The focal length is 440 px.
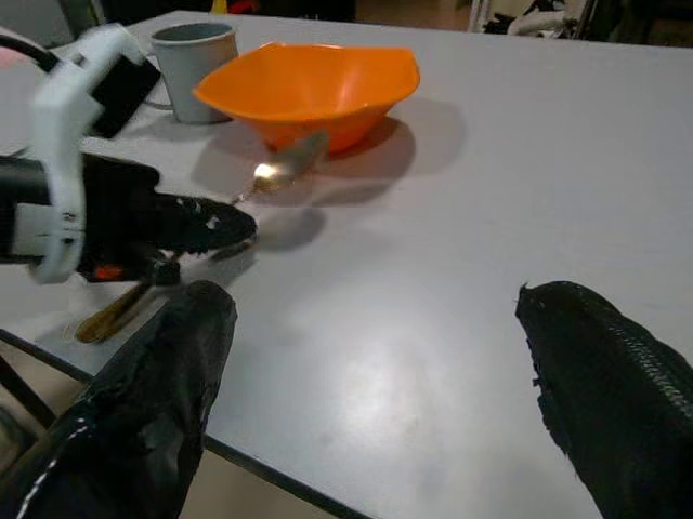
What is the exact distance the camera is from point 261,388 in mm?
209

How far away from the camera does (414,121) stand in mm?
423

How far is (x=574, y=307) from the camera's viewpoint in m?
0.081

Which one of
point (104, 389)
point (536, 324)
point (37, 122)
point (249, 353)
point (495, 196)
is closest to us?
point (104, 389)

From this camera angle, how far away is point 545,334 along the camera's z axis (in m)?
0.088

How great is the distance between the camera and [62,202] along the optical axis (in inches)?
6.86

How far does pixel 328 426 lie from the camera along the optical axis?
19.3cm

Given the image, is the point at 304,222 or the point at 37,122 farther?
the point at 304,222

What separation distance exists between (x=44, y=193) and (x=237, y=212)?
107 mm

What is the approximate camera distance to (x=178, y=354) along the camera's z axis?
0.072 meters

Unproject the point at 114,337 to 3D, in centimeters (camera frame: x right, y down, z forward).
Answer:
(-12.6, 4.4, 23.6)

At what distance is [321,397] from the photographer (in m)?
0.204

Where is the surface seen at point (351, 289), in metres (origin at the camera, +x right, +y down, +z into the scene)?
(0.002, 0.020, 0.257)

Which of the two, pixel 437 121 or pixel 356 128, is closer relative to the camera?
pixel 356 128

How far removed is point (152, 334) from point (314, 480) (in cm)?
13.0

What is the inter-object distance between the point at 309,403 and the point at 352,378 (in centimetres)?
2.4

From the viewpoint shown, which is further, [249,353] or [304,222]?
[304,222]

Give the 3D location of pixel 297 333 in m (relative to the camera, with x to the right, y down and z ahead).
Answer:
(-0.027, 0.042, 0.234)

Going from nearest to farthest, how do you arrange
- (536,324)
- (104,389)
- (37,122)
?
(104,389)
(536,324)
(37,122)

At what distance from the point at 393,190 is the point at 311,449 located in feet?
0.677

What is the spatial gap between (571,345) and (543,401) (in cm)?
1.9

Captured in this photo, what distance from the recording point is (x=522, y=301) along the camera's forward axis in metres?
0.099
